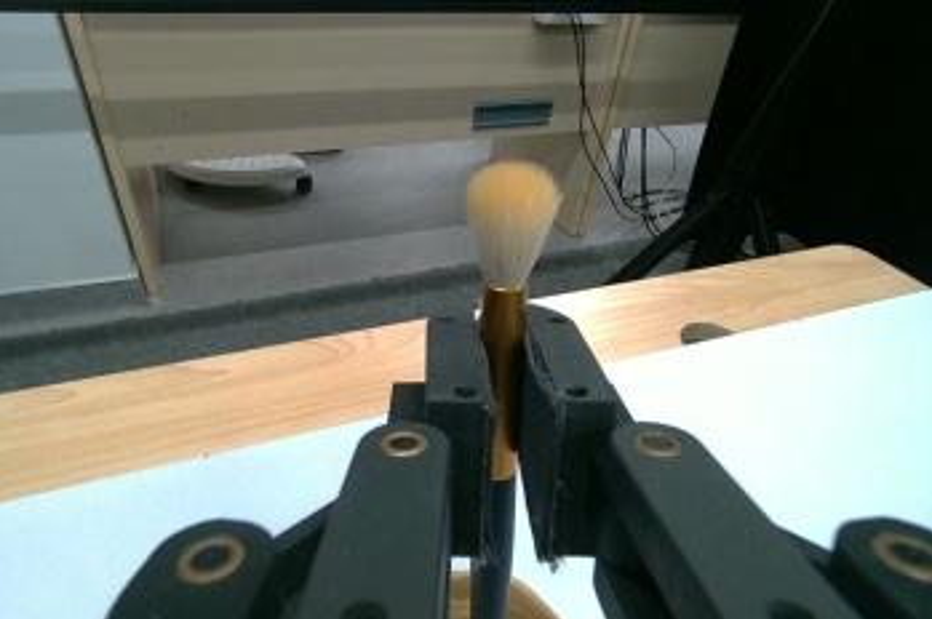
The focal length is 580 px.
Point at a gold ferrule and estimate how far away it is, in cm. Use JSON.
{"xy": [503, 300], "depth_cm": 9.4}
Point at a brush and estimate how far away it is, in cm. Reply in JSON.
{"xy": [511, 188], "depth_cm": 8.6}
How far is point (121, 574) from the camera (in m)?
0.24
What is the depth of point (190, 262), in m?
1.48
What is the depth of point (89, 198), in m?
1.16
